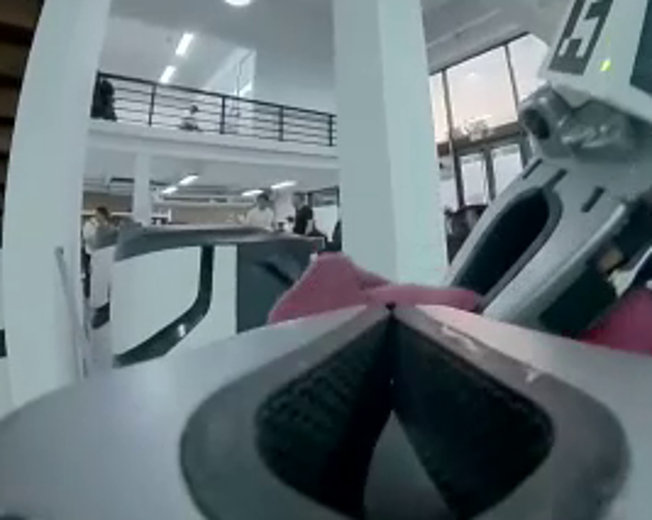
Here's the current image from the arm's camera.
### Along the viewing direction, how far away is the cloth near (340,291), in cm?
14.8 cm

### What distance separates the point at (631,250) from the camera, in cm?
11.5 cm

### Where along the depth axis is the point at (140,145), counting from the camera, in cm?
575.9 cm

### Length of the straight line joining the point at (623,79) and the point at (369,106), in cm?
101.6 cm

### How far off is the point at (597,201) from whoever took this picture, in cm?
12.2 cm

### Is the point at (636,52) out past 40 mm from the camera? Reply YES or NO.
YES

